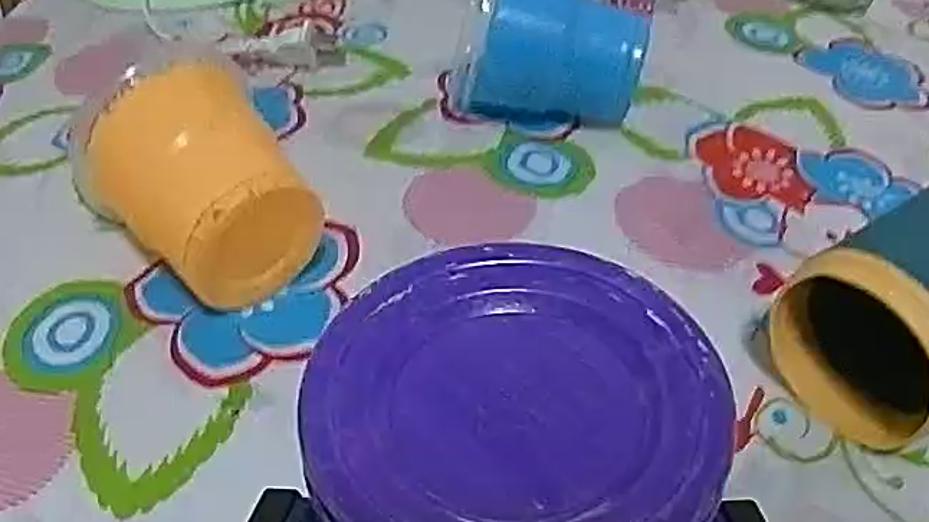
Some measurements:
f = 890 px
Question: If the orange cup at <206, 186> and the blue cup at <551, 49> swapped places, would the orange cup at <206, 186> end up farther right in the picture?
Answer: yes

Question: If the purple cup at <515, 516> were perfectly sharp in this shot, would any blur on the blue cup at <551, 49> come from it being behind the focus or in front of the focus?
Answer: behind the focus

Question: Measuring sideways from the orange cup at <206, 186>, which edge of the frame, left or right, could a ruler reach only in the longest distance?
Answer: right

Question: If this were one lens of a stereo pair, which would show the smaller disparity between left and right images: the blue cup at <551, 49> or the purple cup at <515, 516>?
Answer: the blue cup

